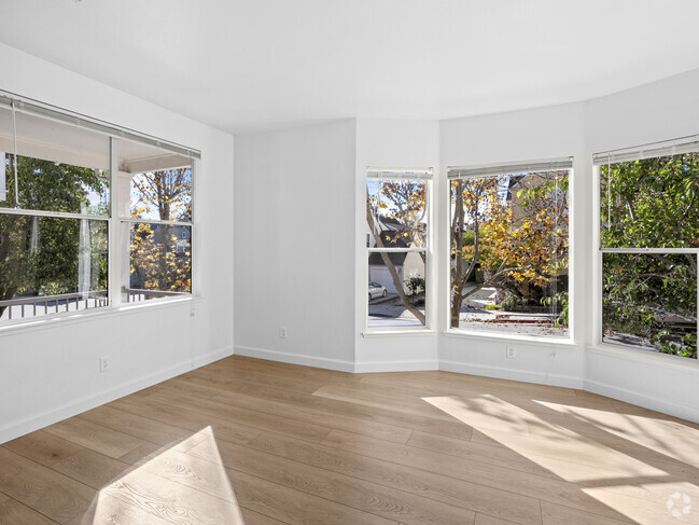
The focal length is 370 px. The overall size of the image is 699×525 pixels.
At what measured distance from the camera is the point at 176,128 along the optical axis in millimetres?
3621

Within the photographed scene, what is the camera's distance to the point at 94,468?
83.4 inches

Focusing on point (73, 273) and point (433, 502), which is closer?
point (433, 502)

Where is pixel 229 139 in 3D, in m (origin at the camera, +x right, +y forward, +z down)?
(-1.37, 4.29, -1.41)

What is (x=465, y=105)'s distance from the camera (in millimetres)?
3348

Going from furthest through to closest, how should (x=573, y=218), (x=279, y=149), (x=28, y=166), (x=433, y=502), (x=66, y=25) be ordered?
(x=279, y=149)
(x=573, y=218)
(x=28, y=166)
(x=66, y=25)
(x=433, y=502)

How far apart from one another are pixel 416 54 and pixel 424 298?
2.24 m

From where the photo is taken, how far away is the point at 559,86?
9.82 feet

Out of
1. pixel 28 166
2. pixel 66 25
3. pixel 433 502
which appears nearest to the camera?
pixel 433 502

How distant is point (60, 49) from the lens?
2440mm

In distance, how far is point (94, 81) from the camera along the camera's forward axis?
9.47ft

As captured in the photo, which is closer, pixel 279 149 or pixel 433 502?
pixel 433 502

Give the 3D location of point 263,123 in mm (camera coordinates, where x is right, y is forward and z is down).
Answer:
(-893, 3872, -1440)

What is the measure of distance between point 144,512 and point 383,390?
1.97 meters

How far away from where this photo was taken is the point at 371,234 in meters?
3.80

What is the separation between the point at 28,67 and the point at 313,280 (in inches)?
107

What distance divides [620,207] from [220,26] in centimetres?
333

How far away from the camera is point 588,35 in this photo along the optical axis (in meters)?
2.28

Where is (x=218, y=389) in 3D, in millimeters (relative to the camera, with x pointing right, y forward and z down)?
(-1163, 3308, 1125)

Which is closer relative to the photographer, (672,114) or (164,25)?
(164,25)

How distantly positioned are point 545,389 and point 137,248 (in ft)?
12.7

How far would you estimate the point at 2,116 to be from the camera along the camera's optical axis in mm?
2439

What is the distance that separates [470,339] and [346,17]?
291cm
